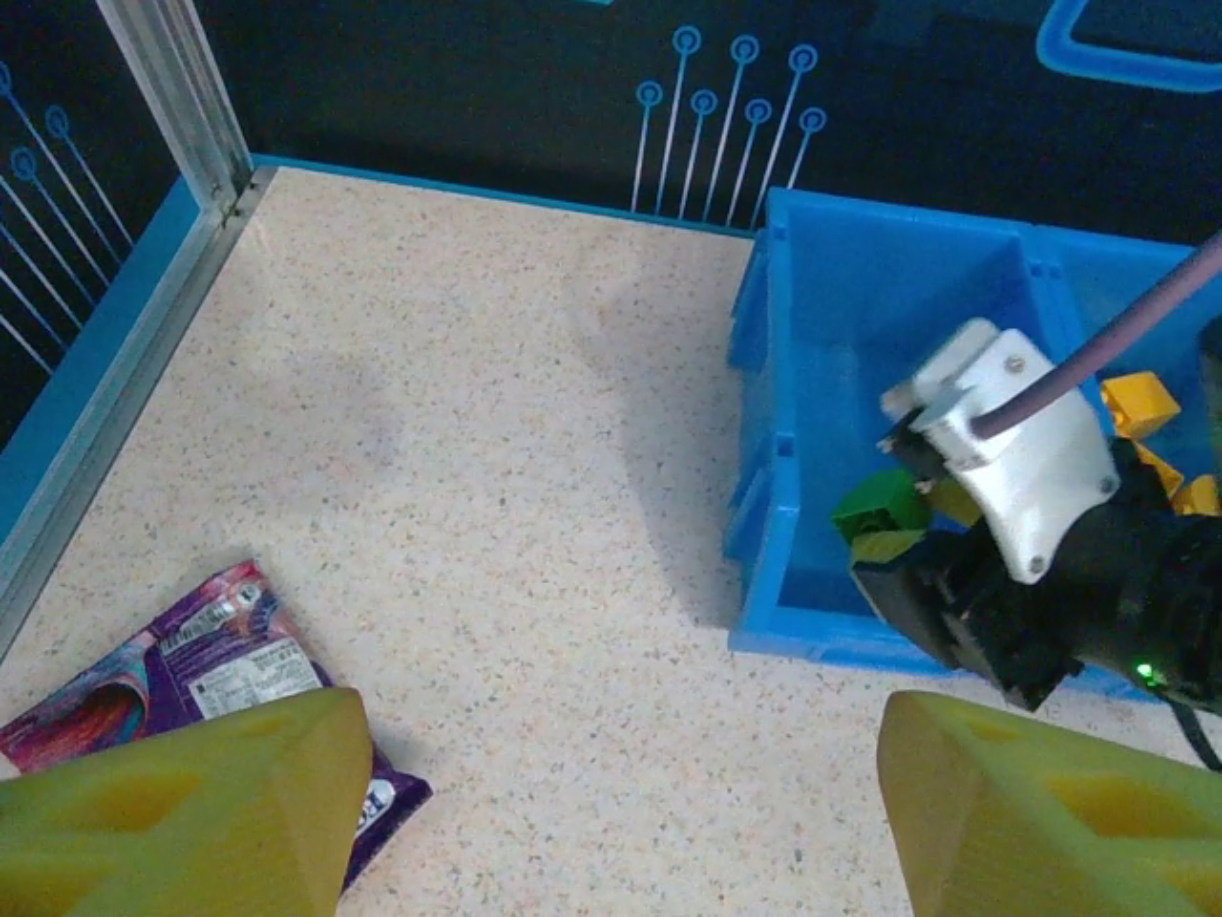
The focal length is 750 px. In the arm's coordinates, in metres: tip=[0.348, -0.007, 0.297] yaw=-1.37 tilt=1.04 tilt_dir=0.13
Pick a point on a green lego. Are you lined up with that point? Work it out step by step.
Green lego: at (875, 503)
Going straight down, the gripper lands at: (548, 869)
Error right in the picture ~ 0.139 m
Error up in the picture ~ 0.145 m
Picture right, in the arm's axes = (cos(yaw), sin(yaw)) = (cos(-1.37), sin(-1.37)) = (0.199, -0.980)
Picture up, in the arm's axes = (-sin(yaw), cos(yaw)) = (0.980, 0.199)
Move = error right * picture right + error up * picture up = 0.139 * (0.199, -0.980) + 0.145 * (0.980, 0.199) = (0.170, -0.107) m
Goal = tip + move = (0.348, -0.007) + (0.170, -0.107) = (0.518, -0.114) m
Length of the move = sqrt(0.170**2 + (-0.107)**2) = 0.201 m
Lined up (within 0.02 m)? 0.201 >= 0.02, so no
